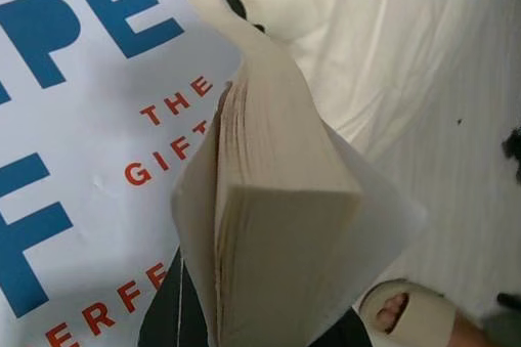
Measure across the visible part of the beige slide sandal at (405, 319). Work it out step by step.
Physical size ≈ 10.3 cm
Opposite edges: (397, 341), (419, 285)
Size in pixels = √((419 − 397)² + (341 − 285)²) = 60 px
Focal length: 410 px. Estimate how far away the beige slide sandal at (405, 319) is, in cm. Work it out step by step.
Depth = focal length × physical size / size in pixels = 410 × 10.3 / 60 = 70.4 cm
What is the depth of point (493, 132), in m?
0.84
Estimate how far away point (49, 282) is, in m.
0.11
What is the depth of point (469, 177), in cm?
82.8
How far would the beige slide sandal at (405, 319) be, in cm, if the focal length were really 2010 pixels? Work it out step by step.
Depth = focal length × physical size / size in pixels = 2010 × 10.3 / 60 = 345.1 cm
